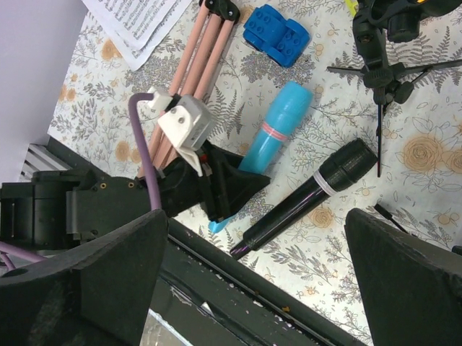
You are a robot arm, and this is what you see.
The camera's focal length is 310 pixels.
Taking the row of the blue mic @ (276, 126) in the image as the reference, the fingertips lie below it.
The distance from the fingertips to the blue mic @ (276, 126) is 10 in.
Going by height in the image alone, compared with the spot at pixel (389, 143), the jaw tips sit lower.
